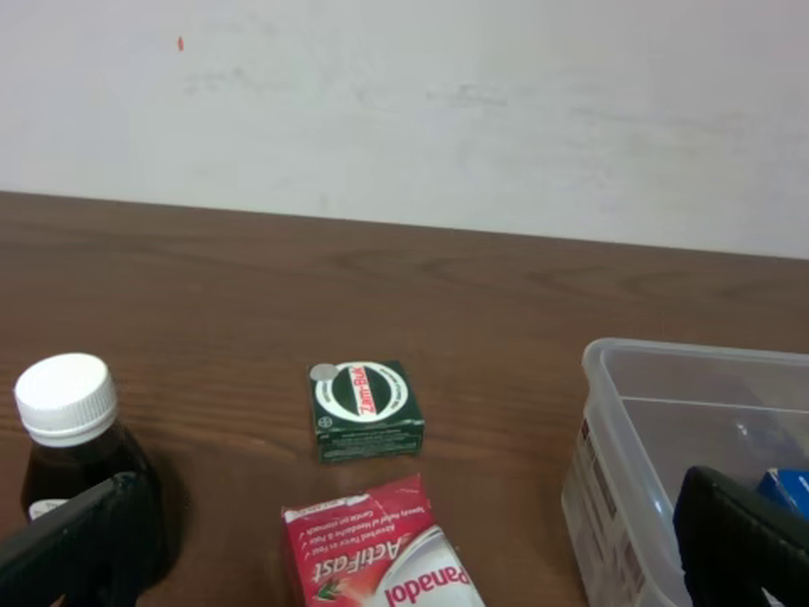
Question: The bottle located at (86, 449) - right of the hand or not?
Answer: No.

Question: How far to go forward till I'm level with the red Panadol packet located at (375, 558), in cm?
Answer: 8.9 centimetres.

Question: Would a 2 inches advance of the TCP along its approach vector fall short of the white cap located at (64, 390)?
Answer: Yes.

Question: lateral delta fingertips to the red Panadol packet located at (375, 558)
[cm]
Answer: 1.1 centimetres to the left.

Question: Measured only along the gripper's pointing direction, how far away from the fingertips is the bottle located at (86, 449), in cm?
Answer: 8.3 centimetres.

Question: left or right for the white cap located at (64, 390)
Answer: Left.

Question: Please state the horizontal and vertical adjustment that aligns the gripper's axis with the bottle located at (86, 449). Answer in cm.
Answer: 11.4 centimetres to the left, 6.2 centimetres down.

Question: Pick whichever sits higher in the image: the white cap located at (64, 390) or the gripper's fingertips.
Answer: The white cap located at (64, 390).

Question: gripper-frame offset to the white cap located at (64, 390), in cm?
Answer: 11.8 centimetres to the left, 3.9 centimetres down, 8.7 centimetres forward.

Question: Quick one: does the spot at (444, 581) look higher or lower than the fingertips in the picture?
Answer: Lower.

